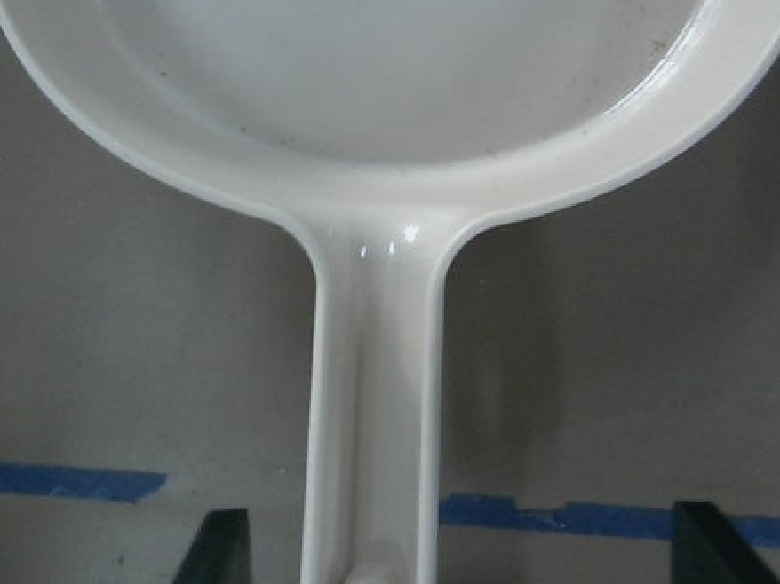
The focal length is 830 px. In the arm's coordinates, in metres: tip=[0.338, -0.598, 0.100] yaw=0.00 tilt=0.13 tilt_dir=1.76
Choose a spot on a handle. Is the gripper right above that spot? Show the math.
Handle: at (368, 565)
Going straight down, the gripper lands at: (441, 424)
Offset right in the image ≈ -0.018 m
Offset up in the image ≈ -0.014 m
Image right, in the arm's axes = (cos(yaw), sin(yaw)) = (cos(0.00), sin(0.00)) = (1.000, 0.000)
Image up, in the arm's axes = (-sin(yaw), cos(yaw)) = (0.000, 1.000)
Move = offset right * image right + offset up * image up = -0.018 * (1.000, 0.000) + (-0.014) * (0.000, 1.000) = (-0.018, -0.014) m
Goal = tip + move = (0.338, -0.598) + (-0.018, -0.014) = (0.320, -0.612) m
Distance to move = sqrt((-0.018)^2 + (-0.014)^2) = 0.023 m
Lined up (within 0.02 m)? 0.023 >= 0.02, so no
